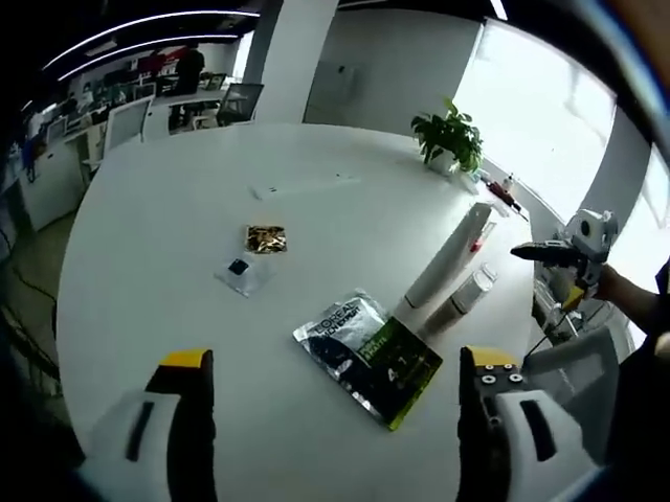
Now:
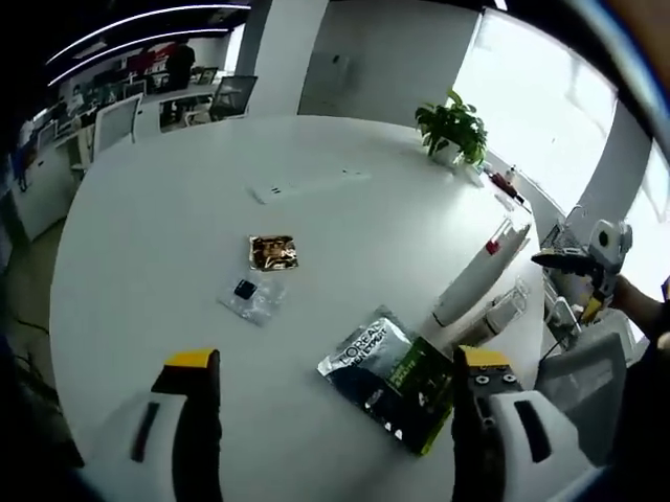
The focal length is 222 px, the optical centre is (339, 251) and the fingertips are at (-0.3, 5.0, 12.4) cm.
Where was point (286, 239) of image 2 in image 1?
[277, 229]
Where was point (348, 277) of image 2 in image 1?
[330, 263]
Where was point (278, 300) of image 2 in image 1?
[268, 277]
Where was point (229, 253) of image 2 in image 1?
[226, 238]
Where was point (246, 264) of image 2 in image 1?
[241, 246]
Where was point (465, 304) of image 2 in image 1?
[434, 287]
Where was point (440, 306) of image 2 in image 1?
[411, 289]
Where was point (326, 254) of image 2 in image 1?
[313, 243]
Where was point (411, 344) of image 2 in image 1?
[384, 323]
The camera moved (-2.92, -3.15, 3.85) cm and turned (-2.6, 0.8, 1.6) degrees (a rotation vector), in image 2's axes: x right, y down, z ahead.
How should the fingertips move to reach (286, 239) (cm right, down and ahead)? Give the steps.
Same point in image 1: (277, 229)
Lens distortion: small
With the camera's turn undone = (277, 229) rotated by (2.6, -0.8, -1.6) degrees = (273, 220)
Shift in y = 220 − 239 = -19 px
Pixels from centre = 220 − 251 = -31 px
Depth = (focal length × move down − pixels from centre × move ahead) ÷ shift = (222 × (-3.15) − (-31) × 3.85) ÷ (-19) = (-699.3 − (-119.35)) ÷ (-19) = -579.95 ÷ (-19) = 30.5 cm
Right of the camera ≈ -7.5 cm
Down from the camera ≈ -1.6 cm
From the fingertips = (right, down, depth) − fingertips = (-7.5, -1.6, 30.5) − (-0.3, 5.0, 12.4) = (-7.2, -6.6, 18.1) cm
Would the fingertips close on that exact spot? no
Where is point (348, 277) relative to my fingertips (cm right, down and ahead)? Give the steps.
Same point in image 1: (330, 263)
Lens distortion: small
With the camera's turn undone = (330, 263) rotated by (2.6, -0.8, -1.6) degrees = (327, 253)
Shift in y = 253 − 277 = -24 px
Pixels from centre = 253 − 251 = 2 px
Depth = (focal length × move down − pixels from centre × move ahead) ÷ shift = (222 × (-3.15) − 2 × 3.85) ÷ (-24) = (-699.3 − 7.7) ÷ (-24) = -707 ÷ (-24) = 29.5 cm
Right of the camera = (x − centre x) × depth ÷ focal length = (348 − 339) × 29.5 ÷ 222 = 1.2 cm
Down from the camera = (y − centre y) × depth ÷ focal length = (277 − 251) × 29.5 ÷ 222 = 3.5 cm
From the fingertips = (right, down, depth) − fingertips = (1.2, 3.5, 29.5) − (-0.3, 5.0, 12.4) = (1.5, -1.5, 17.1) cm
Would the fingertips close on that exact spot? no
